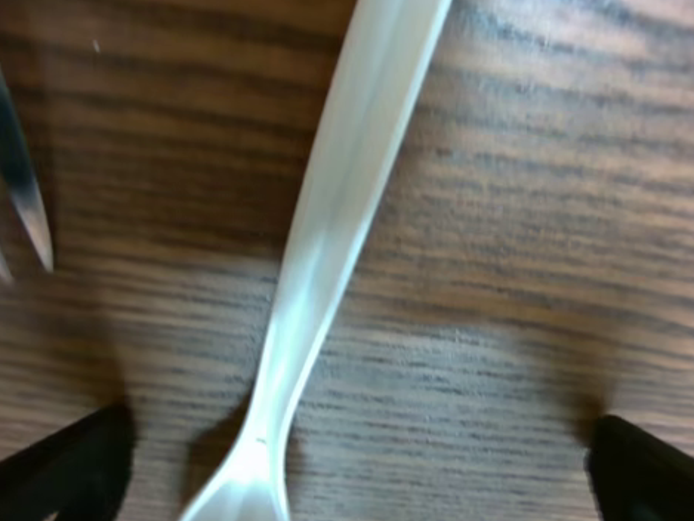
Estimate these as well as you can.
Prompt: From the camera, how far is the surface at (560, 25)?
A: 30 mm B: 44 mm C: 21 mm D: 62 mm
Response: D

Prompt: What distance is the surface at (492, 321) from the camera at?
A: 121 mm B: 58 mm C: 40 mm D: 83 mm
Response: D

Prompt: what depth is the surface at (561, 55) at
A: 17 mm B: 64 mm C: 33 mm
Response: B

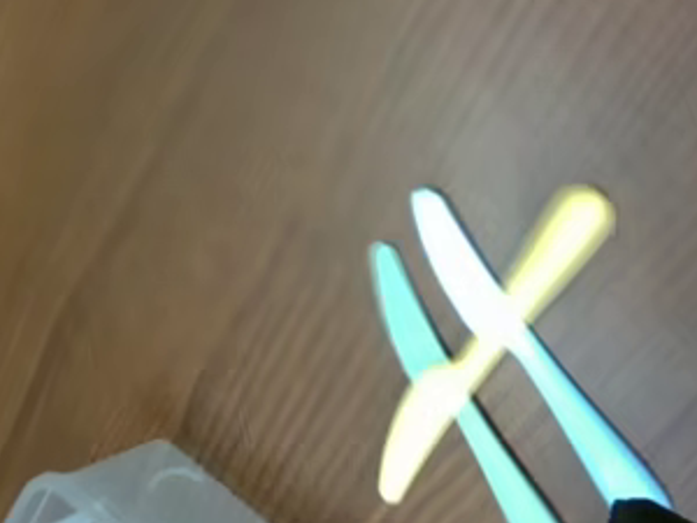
Prompt: From the camera, how far is the surface at (240, 94)?
A: 393 mm B: 267 mm C: 576 mm D: 182 mm
Response: A

Prompt: What distance is the surface at (124, 210) from the camera at?
A: 231 mm B: 427 mm
Response: B

Prompt: what depth is the surface at (472, 507) at
A: 203 mm B: 372 mm
Response: B

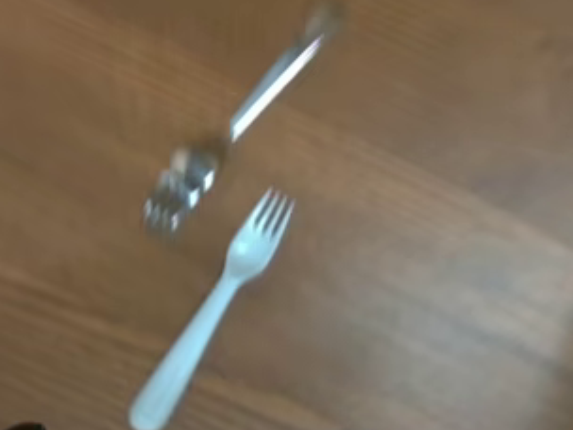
Prompt: From the camera, how far is the surface at (134, 131)?
A: 198 mm B: 398 mm
Response: B

Prompt: What distance is the surface at (447, 123) from the camera at?
A: 78 mm B: 227 mm C: 387 mm D: 133 mm
Response: C

Prompt: what depth is the surface at (31, 155) at
A: 399 mm B: 728 mm
Response: A

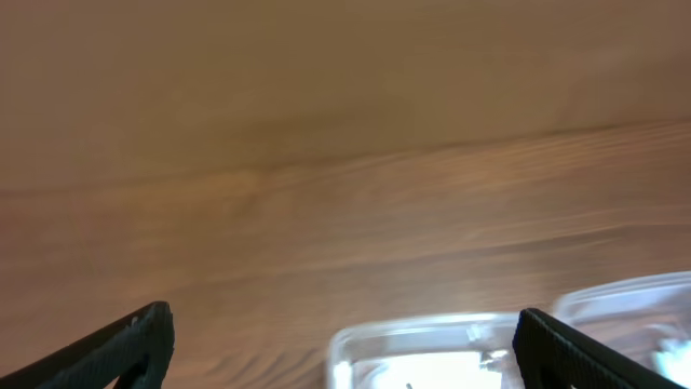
Prompt: From the camera, how far is the surface at (617, 30)?
A: 724 mm B: 514 mm C: 1019 mm D: 365 mm
Response: D

Prompt: What distance is the surface at (225, 223) from the camera at?
A: 149 mm B: 264 mm C: 466 mm
Response: C

Prompt: what depth is the surface at (549, 331) at
A: 629 mm B: 160 mm C: 318 mm D: 81 mm
Response: D

